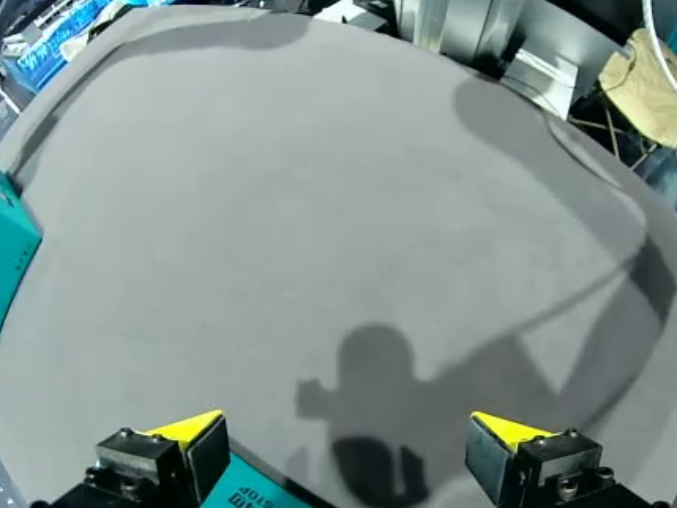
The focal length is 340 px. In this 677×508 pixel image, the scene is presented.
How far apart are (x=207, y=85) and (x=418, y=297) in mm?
458

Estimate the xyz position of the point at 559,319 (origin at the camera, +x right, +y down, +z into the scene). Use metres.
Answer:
(0.241, 0.065, 0.302)

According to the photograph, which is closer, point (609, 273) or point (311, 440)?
point (311, 440)

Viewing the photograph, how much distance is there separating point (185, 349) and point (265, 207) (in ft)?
0.580

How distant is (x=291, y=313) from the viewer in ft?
1.055

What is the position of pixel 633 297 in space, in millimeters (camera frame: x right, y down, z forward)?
(380, 41, 304)

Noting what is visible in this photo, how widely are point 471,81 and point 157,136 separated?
479 millimetres

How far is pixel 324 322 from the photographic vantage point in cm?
31.6

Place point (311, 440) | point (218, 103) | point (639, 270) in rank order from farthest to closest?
point (218, 103) > point (639, 270) > point (311, 440)

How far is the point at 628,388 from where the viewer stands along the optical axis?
0.861 feet

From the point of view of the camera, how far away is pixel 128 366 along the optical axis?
1.007ft

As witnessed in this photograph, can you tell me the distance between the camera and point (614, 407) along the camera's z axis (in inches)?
10.11

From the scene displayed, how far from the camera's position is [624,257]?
12.78 inches

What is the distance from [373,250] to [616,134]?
1735 mm

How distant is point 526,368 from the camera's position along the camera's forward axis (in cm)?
28.6

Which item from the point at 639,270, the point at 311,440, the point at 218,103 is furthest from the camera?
the point at 218,103

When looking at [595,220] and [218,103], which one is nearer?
[595,220]

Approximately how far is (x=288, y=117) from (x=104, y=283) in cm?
31.8

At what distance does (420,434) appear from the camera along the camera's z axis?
0.270 metres

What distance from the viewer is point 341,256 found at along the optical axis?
34.1 centimetres

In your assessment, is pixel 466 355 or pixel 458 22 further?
pixel 458 22

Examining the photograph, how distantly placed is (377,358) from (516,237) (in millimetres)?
208

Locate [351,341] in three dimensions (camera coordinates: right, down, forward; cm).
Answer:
(1.1, 8.2, 30.8)
